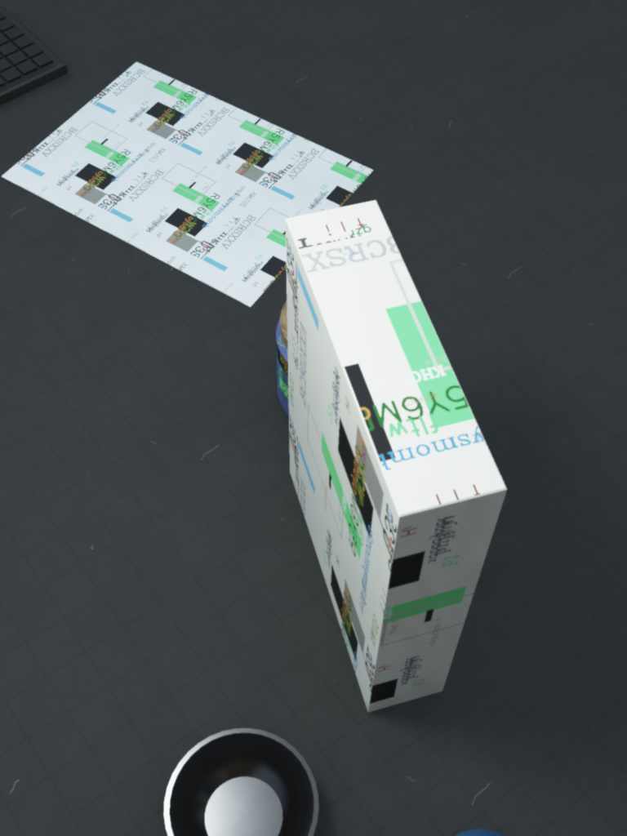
What distance separates the box @ (383, 454) from the camera? (in meters) Roughly is fine. Leave out the unit.
0.52

Compute the norm of the vector from the point at (471, 243) to the box @ (383, 454). (in meters) Roughly is fine. Leave out the unit.
0.51

Which has more distance from the camera: the point at (264, 826) or the point at (471, 243)?
point at (471, 243)

From where the camera is, is the point at (214, 166) the more distant one compared to the point at (472, 621)?
Yes.

does the point at (139, 144) exceed 2 m in distance from the camera
No.

